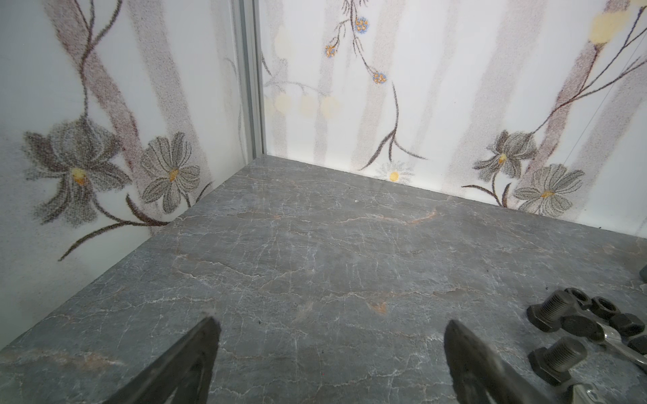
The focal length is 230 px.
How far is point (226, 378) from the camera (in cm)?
17.4
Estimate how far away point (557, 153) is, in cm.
40.6
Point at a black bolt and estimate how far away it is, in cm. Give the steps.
Location: (544, 314)
Edges: (537, 327), (562, 290)
Size in pixels = sqrt((562 - 537)^2 + (327 - 290)^2) = 45 px
True size: about 4.4 cm
Depth = focal length * true size / size in pixels = 230 * 4.4 / 45 = 22.5 cm
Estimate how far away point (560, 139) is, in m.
0.396
